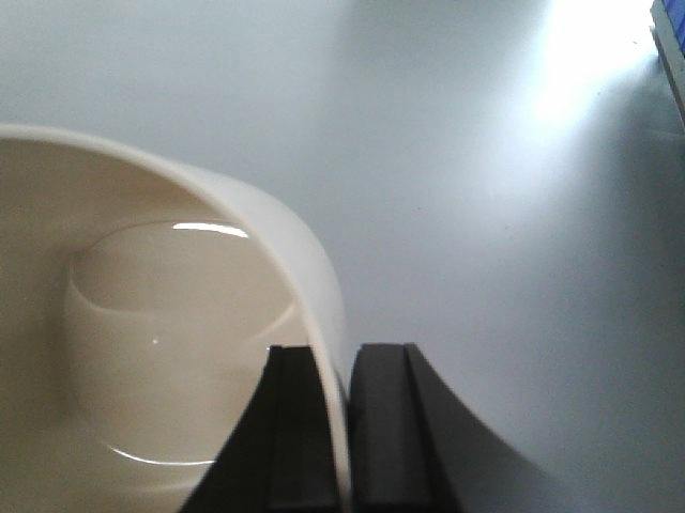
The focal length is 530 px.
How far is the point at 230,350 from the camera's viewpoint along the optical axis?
16.4 cm

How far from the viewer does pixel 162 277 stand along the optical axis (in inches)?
6.36

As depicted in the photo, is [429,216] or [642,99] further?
[642,99]

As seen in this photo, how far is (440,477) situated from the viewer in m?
0.072

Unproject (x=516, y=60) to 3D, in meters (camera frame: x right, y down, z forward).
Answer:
(0.594, -0.610, 1.814)

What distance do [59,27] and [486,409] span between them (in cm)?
175.8

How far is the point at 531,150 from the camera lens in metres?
1.537

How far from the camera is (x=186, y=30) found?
180.6cm

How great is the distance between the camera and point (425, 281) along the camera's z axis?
123.0 centimetres

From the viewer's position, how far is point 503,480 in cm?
6.9

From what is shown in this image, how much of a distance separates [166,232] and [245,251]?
0.024 metres

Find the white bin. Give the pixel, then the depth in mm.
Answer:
(161, 299), 164 mm

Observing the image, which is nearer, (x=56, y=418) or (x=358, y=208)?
(x=56, y=418)

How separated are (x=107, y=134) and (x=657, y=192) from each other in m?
1.515

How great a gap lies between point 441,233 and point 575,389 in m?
0.459

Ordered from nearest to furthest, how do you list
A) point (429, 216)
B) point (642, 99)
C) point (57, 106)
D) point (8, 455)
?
point (8, 455)
point (429, 216)
point (57, 106)
point (642, 99)

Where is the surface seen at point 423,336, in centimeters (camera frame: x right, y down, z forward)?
(17.5, 21.0, 114.1)

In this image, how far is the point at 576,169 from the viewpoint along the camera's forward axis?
1.497 meters
